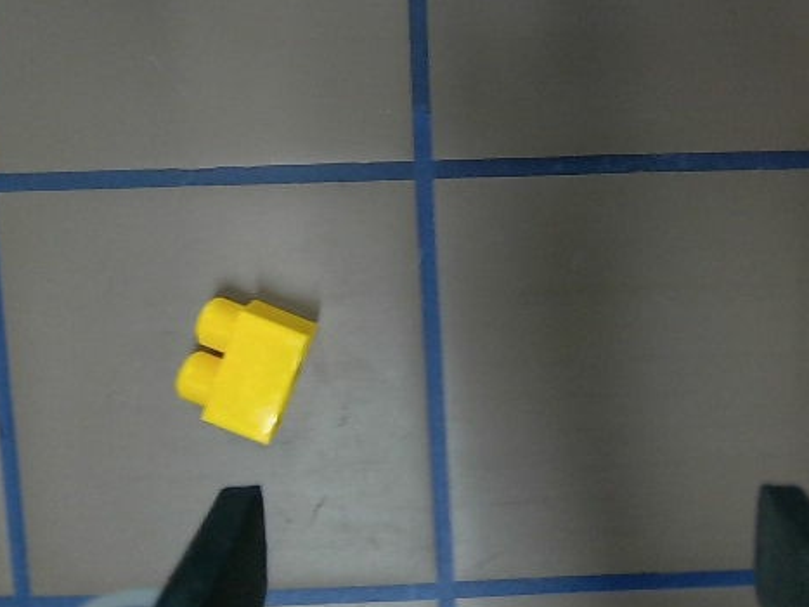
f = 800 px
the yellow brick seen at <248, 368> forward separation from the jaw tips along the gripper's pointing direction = 24.8 cm
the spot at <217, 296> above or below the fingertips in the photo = above
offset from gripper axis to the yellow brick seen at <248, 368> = left 12.0 cm, then down 5.3 cm
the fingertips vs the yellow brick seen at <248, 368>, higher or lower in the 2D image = lower
